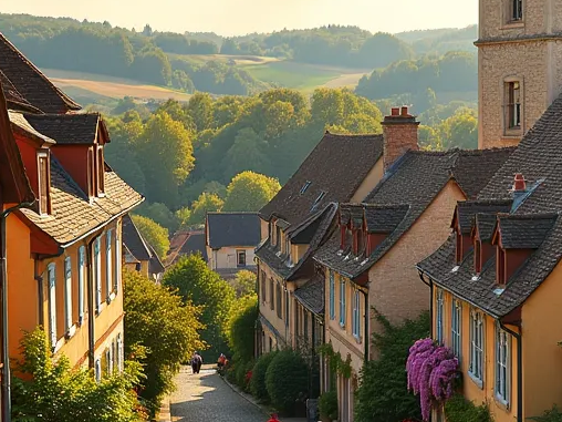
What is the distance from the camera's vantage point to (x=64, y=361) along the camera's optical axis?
21782 millimetres

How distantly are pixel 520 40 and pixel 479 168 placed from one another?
7.58 meters

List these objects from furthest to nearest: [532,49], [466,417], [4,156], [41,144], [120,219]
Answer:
[532,49] → [120,219] → [466,417] → [41,144] → [4,156]

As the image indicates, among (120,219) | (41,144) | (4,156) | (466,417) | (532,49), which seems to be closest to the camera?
(4,156)

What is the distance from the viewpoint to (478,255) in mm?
29235

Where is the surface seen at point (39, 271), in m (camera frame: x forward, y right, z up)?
(22.37, -4.02, -1.02)

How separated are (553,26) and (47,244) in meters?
26.5

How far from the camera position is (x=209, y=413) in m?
52.3

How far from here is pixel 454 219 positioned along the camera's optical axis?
31837 millimetres

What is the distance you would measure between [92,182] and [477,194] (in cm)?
1246

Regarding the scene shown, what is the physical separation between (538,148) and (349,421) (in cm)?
1140

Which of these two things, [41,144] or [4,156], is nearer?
[4,156]

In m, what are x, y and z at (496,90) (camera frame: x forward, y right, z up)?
(46.02, 7.35, 4.11)

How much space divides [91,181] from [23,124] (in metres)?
5.69

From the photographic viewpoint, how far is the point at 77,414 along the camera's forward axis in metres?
21.0

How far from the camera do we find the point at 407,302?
36.9 meters

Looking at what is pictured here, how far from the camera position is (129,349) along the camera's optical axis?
3264 cm

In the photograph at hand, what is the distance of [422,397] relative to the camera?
31.3 m

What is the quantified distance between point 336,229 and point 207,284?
23.3 meters

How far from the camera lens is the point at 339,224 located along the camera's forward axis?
152 feet

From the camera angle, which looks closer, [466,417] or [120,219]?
[466,417]

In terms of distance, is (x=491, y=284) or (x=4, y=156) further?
(x=491, y=284)

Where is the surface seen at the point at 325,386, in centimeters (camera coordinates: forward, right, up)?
(4669, 157, -611)
